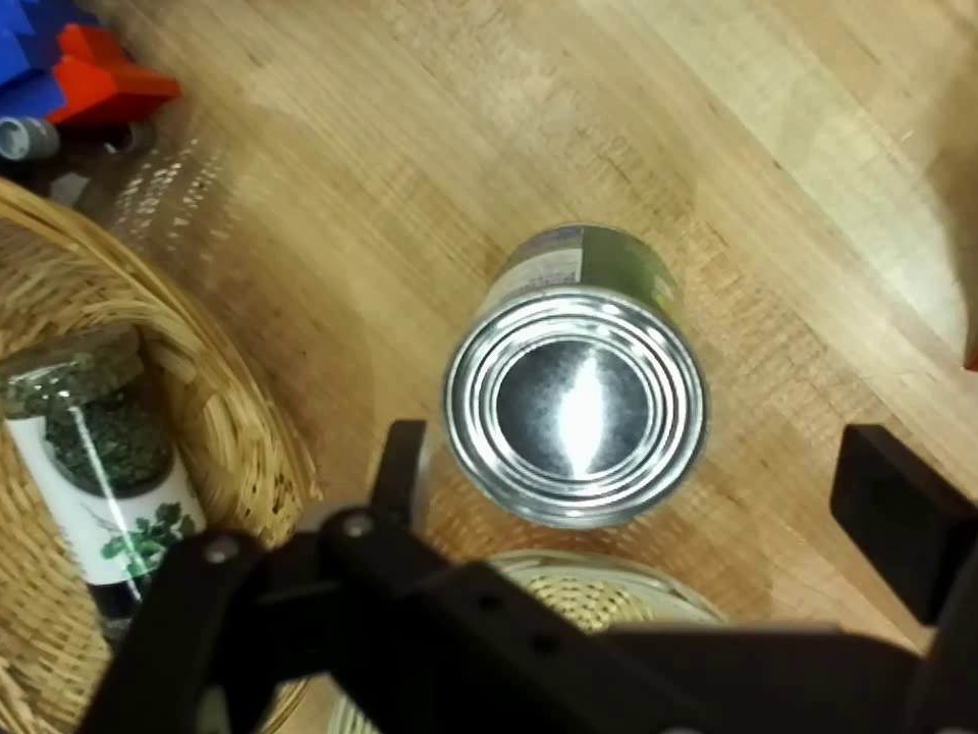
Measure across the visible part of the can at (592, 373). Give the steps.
True size ≈ 6.2 cm
Opposite edges: (442, 420), (686, 345)
Size in the image = √((686 − 442)² + (420 − 345)²) = 255 px
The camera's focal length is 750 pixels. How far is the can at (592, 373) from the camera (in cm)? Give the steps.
Distance from the camera = focal length × true size / size in the image = 750 × 6.2 / 255 = 18.2 cm
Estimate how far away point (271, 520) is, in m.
0.298
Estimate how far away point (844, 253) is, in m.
0.233
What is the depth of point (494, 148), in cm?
23.8
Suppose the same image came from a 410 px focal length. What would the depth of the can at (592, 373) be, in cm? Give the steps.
Distance from the camera = focal length × true size / size in the image = 410 × 6.2 / 255 = 10.0 cm
